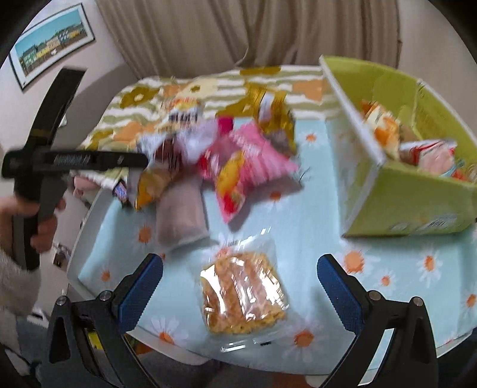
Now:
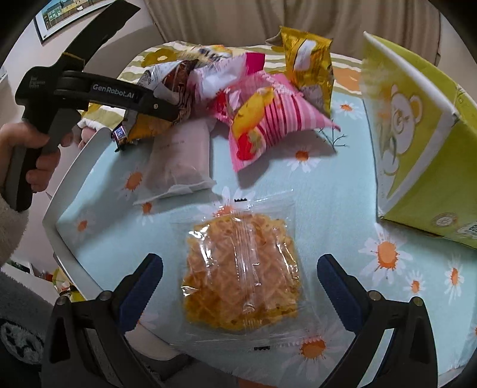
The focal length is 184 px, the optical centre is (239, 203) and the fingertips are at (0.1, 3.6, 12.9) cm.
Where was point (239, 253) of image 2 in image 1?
[238, 282]
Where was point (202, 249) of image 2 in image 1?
[212, 283]
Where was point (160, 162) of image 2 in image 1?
[165, 221]
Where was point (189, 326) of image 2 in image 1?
[212, 337]
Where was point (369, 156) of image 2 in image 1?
[332, 182]
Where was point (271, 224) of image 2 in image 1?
[257, 258]
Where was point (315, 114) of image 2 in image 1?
[279, 167]
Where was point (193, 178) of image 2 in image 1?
[194, 231]
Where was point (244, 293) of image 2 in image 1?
[245, 308]
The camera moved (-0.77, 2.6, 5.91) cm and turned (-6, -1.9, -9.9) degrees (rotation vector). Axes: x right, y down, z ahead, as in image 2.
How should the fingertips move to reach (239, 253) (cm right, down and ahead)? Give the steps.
Same point in image 1: (238, 282)
Lens distortion: small
With the camera's turn undone = (238, 282) rotated by (6, 1.9, 9.9) degrees = (233, 259)
Parallax in x = 233 − 239 = -6 px, too small to triangulate
Depth by eye ≈ 12.9 cm
Right of the camera = (x − centre x) × depth / focal length = (239 − 239) × 12.9 / 184 = 0.0 cm
Down from the camera = (y − centre y) × depth / focal length = (253 − 203) × 12.9 / 184 = 3.5 cm
Offset = (right, down, depth) − fingertips = (0.0, 3.5, 12.9) − (0.1, 3.6, 12.9) = (-0.1, -0.1, 0.0) cm
Between the fingers? yes
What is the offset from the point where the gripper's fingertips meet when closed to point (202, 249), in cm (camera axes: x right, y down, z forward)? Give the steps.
Same point in image 1: (212, 283)
Lens distortion: small
With the camera's turn undone = (212, 283) rotated by (6, 1.9, 9.9) degrees = (208, 256)
Parallax in y = 256 − 249 = 7 px, too small to triangulate
Depth by eye ≈ 13.4 cm
Right of the camera = (x − centre x) × depth / focal length = (202 − 239) × 13.4 / 184 = -2.7 cm
Down from the camera = (y − centre y) × depth / focal length = (249 − 203) × 13.4 / 184 = 3.4 cm
Offset = (right, down, depth) − fingertips = (-2.7, 3.4, 13.4) − (0.1, 3.6, 12.9) = (-2.8, -0.2, 0.5) cm
Between the fingers? maybe
